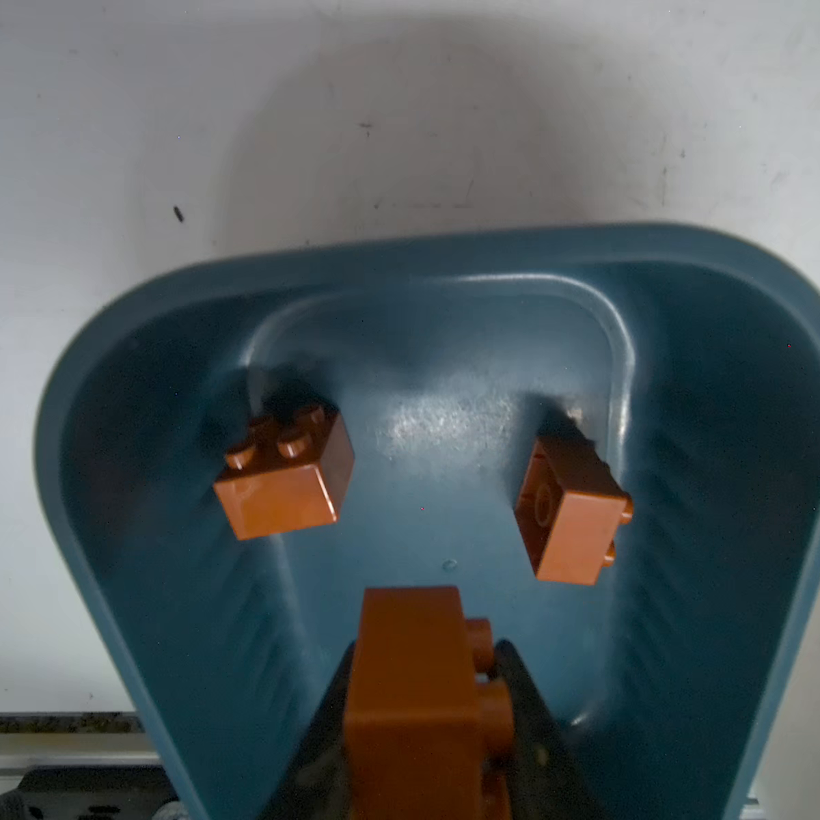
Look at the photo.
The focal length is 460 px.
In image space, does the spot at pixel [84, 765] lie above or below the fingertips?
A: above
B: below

B

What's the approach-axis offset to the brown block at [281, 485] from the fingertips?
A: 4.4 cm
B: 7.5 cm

A

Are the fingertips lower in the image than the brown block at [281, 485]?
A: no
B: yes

B

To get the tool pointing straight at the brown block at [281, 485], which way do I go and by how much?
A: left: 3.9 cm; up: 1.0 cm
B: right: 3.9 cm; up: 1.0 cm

A

